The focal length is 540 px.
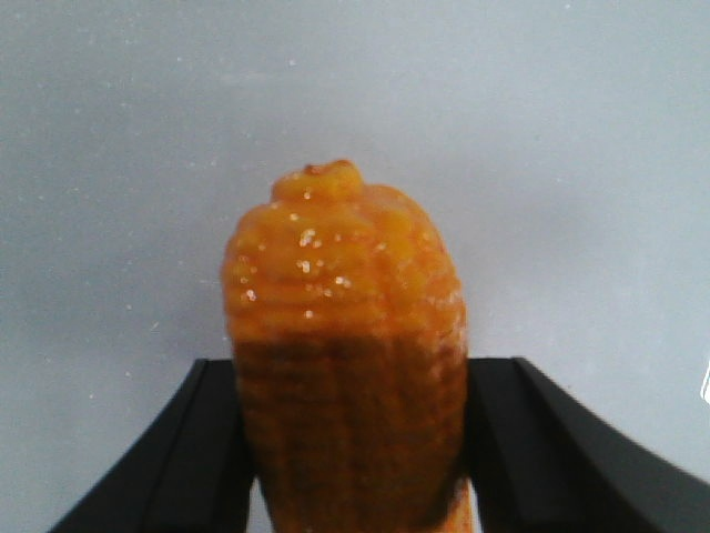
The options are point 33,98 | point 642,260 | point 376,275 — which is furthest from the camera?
point 642,260

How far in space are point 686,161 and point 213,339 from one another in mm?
121

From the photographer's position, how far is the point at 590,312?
0.139 m

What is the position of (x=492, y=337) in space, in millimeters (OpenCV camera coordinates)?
(36, 21, 139)

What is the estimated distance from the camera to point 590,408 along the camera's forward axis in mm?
146

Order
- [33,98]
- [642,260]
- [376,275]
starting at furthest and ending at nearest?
[642,260]
[33,98]
[376,275]

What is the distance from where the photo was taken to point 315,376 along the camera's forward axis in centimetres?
8.8

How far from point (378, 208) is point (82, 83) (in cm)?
7.1

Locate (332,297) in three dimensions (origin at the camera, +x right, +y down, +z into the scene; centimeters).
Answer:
(-0.3, 0.7, 8.6)

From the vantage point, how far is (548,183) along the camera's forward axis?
13.0 cm

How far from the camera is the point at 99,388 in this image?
13.3 cm

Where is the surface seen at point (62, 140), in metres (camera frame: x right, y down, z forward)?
(-0.062, -0.024, 0.119)

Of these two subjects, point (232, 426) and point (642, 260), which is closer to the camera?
point (232, 426)

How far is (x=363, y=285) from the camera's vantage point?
87 millimetres

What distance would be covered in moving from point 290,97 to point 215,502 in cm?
8.2

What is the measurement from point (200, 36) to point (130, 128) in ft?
0.081

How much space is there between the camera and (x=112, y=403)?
13.5 centimetres

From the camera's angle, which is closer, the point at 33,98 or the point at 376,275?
the point at 376,275

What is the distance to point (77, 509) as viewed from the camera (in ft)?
0.239

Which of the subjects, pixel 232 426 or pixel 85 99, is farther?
pixel 85 99

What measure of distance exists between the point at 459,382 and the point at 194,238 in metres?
0.068

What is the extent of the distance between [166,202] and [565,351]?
10.5 centimetres

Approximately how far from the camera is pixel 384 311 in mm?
87
